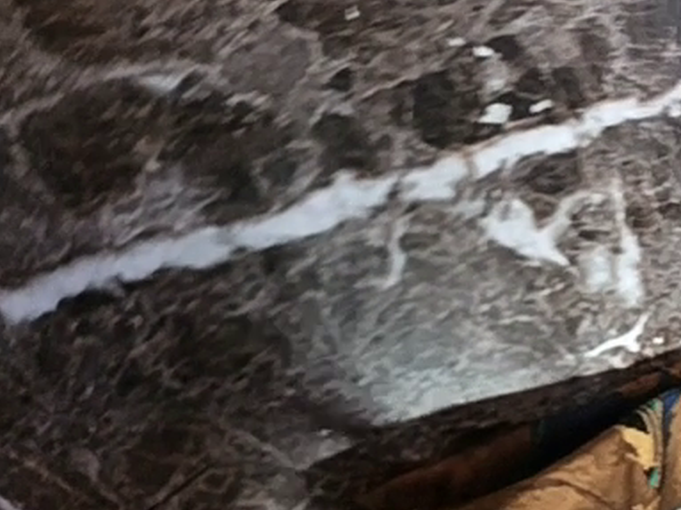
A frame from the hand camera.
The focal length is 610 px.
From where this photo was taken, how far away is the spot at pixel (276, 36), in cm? 9.2
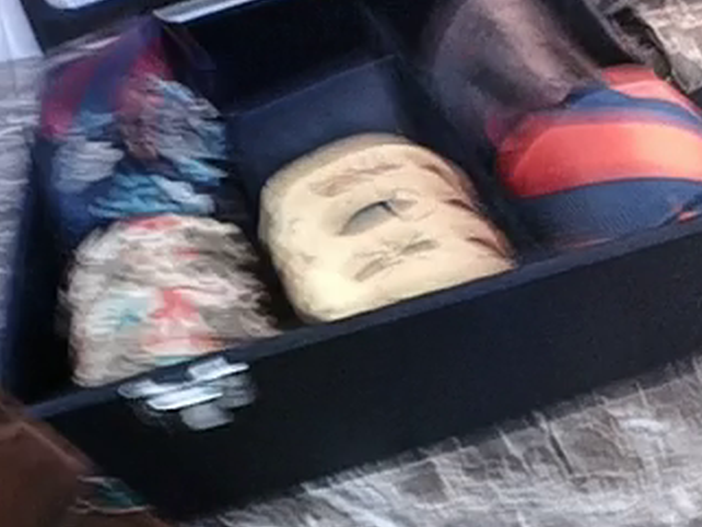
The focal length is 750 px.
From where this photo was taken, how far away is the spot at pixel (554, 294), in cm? 21.1
